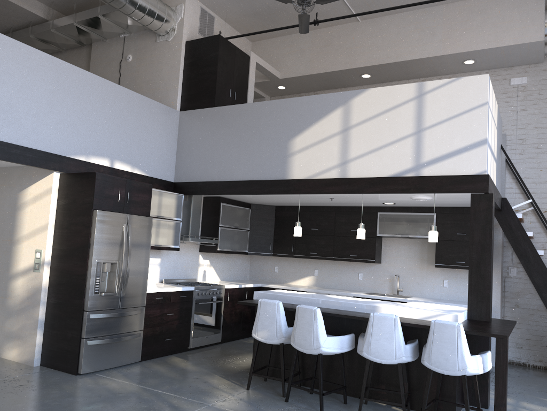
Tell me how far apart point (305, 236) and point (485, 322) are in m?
3.88

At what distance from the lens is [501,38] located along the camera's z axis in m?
6.88

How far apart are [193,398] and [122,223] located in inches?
83.6

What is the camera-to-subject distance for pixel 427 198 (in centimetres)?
622

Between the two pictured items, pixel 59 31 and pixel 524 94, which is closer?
pixel 524 94

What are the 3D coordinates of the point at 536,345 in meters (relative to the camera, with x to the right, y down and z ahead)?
(3.86, 1.96, 6.97)

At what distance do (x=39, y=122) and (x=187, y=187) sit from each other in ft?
7.49

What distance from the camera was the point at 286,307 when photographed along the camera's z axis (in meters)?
4.95

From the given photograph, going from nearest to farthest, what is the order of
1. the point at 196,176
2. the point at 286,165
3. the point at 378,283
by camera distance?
the point at 286,165 → the point at 196,176 → the point at 378,283

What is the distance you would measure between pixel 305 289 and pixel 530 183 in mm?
3828

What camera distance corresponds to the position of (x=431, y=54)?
7.36 m

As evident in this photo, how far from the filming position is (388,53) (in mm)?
7707

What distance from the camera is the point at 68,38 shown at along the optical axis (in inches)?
326

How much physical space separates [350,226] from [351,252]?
0.44 meters

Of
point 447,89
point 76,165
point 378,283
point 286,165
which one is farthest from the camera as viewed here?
point 378,283

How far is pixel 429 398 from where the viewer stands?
4.52 metres

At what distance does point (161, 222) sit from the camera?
6.47 meters

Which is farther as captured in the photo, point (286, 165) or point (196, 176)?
point (196, 176)

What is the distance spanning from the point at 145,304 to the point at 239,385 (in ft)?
5.20

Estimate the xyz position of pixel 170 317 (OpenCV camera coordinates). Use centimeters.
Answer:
(-135, 137, 621)

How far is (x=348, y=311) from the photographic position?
16.1 ft

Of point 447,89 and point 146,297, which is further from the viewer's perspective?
point 146,297

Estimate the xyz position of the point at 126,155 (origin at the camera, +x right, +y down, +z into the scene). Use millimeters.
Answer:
(-1978, -763, 6367)
